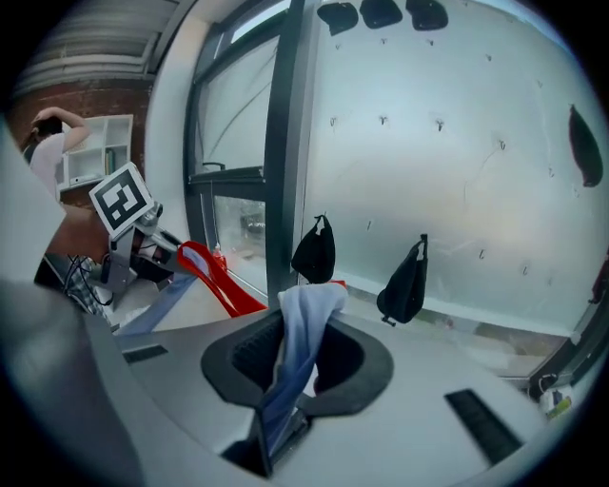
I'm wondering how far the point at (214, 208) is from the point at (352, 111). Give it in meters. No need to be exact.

0.99 m

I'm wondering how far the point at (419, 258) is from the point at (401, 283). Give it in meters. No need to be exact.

0.09 m

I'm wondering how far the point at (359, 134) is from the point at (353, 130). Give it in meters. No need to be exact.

0.02 m

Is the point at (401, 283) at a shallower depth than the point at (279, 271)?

yes

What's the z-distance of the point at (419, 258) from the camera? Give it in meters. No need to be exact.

0.33 m

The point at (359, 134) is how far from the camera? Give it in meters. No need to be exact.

0.34 m

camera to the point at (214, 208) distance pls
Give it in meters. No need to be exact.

0.93 m

